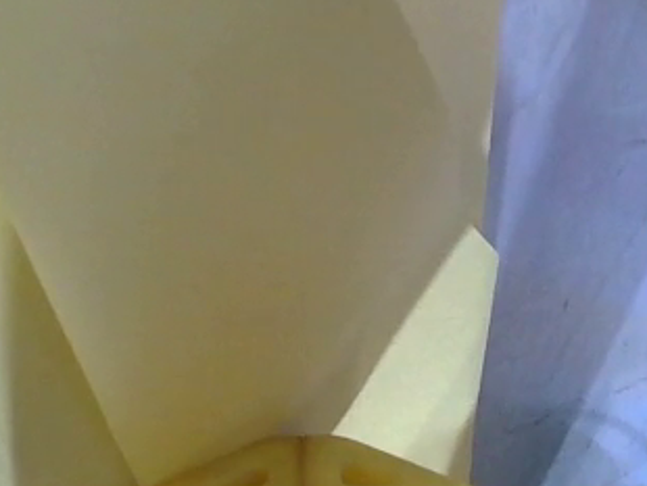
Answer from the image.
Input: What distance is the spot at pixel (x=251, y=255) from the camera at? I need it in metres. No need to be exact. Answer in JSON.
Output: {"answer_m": 0.08}
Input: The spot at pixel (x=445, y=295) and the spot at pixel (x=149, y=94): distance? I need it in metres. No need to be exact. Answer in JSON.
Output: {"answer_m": 0.05}
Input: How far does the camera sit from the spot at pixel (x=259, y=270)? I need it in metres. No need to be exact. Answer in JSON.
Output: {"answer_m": 0.08}
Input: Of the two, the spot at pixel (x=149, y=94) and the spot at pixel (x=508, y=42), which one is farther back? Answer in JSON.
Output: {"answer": "spot at pixel (x=508, y=42)"}
